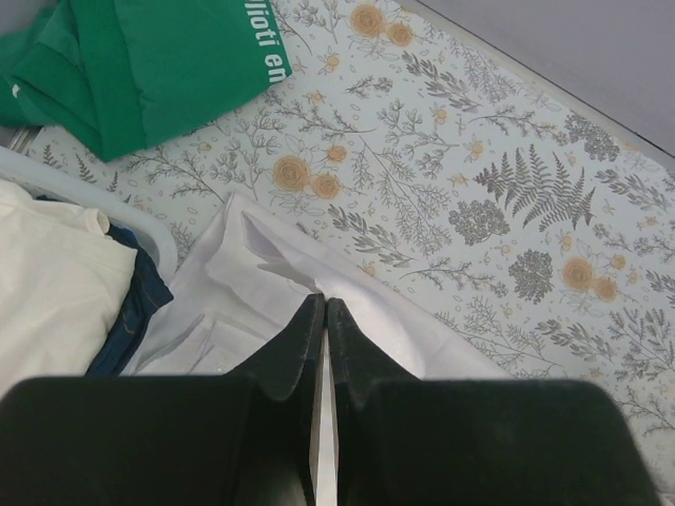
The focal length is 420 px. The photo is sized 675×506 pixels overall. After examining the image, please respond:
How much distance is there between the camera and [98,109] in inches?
14.92

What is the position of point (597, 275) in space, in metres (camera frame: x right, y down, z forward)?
(0.323, 0.023, 0.493)

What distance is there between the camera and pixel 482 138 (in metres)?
0.48

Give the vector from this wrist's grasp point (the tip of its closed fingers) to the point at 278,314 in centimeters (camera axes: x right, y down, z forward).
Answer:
(-5.0, 4.2, 27.8)

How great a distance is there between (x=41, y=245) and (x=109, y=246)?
0.05 metres

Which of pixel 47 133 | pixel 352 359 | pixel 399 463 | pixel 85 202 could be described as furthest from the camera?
pixel 47 133

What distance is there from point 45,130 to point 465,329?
49.4 centimetres

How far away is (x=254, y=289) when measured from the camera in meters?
0.42

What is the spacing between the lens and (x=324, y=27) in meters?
0.47

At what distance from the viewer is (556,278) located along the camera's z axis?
48.6 cm

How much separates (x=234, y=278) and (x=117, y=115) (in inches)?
7.43

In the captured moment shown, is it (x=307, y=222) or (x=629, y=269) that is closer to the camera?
(x=307, y=222)

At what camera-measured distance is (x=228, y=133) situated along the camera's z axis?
1.453 feet

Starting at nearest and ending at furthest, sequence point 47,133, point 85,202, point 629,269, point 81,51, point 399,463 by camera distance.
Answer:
point 399,463 → point 85,202 → point 81,51 → point 47,133 → point 629,269

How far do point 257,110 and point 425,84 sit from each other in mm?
196

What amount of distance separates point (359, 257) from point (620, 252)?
0.33 meters

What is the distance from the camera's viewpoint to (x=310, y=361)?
88 mm

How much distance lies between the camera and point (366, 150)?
46.3 centimetres

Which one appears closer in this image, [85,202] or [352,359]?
[352,359]

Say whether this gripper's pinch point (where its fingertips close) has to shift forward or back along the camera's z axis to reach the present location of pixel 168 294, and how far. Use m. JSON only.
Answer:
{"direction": "forward", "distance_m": 0.154}

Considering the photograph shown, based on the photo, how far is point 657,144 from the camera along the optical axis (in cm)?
51.5

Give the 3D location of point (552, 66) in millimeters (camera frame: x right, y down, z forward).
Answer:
(267, -228, 490)

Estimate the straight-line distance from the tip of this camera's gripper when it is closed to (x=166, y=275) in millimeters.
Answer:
216

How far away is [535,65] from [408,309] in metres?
0.33

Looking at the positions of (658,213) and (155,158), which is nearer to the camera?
(155,158)

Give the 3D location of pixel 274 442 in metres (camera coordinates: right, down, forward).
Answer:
(-0.006, 0.021, 0.047)

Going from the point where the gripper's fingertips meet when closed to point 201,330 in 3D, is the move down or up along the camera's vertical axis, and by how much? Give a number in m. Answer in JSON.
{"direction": "down", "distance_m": 0.055}
